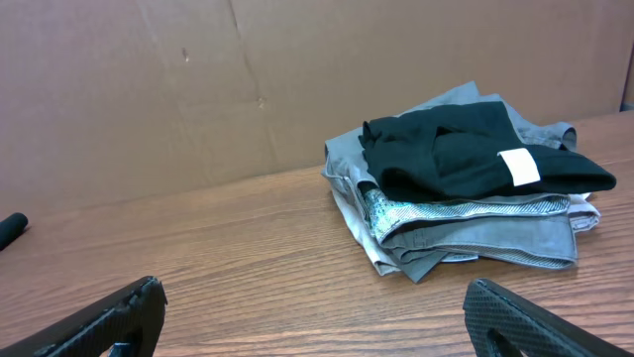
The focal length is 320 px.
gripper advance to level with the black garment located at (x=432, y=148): 255 millimetres.
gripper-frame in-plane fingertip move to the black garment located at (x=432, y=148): 125 millimetres to the right and 43 millimetres down.
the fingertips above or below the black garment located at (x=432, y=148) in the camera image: Below.
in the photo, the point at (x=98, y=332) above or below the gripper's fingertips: Below.
